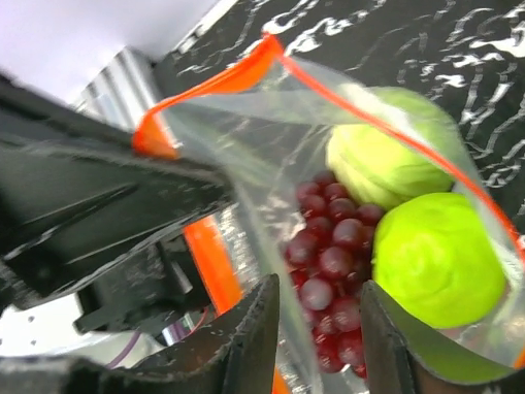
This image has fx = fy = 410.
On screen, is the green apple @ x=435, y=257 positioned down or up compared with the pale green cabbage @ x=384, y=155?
Down.
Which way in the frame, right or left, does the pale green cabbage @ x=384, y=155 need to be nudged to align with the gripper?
Left.
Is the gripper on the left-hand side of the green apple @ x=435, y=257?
Yes.
